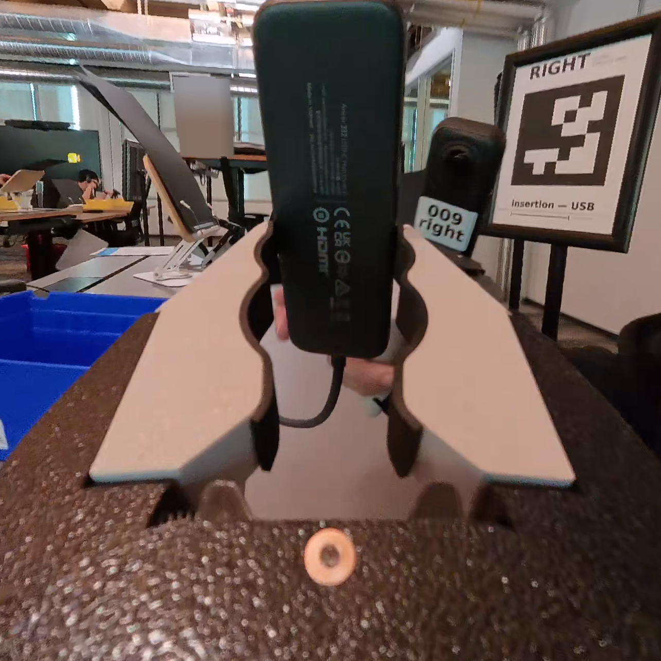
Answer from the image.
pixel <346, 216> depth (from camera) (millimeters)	122
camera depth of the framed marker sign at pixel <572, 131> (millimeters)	587
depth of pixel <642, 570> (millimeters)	57
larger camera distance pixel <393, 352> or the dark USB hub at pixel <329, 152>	pixel <393, 352>
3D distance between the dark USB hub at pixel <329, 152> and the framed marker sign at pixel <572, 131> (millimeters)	653
